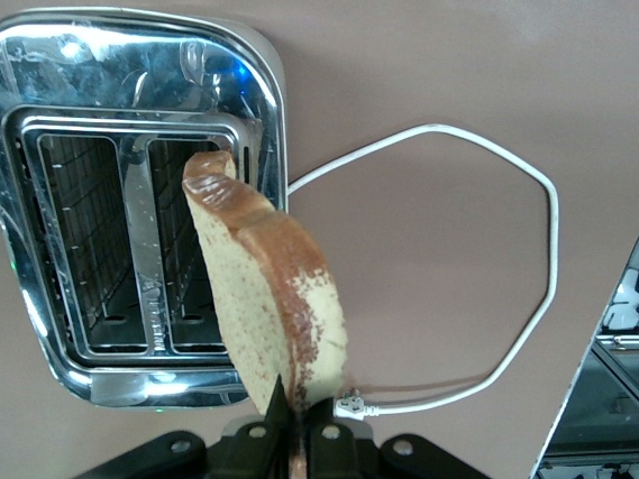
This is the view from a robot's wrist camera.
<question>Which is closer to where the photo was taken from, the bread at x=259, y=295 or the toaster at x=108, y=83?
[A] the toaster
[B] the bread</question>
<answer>B</answer>
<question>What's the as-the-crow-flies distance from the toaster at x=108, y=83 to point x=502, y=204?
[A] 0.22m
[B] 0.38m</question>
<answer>B</answer>
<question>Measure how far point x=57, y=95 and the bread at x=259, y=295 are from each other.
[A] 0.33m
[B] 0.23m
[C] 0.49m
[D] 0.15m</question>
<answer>D</answer>
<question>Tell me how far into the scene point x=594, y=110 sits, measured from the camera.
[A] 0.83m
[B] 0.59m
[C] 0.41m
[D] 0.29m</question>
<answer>C</answer>
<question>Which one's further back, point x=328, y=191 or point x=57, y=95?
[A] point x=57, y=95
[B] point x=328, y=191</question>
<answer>B</answer>
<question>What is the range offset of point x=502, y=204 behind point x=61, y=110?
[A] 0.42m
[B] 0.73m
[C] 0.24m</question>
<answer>C</answer>
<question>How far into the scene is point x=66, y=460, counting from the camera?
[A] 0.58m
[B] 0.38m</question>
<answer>A</answer>
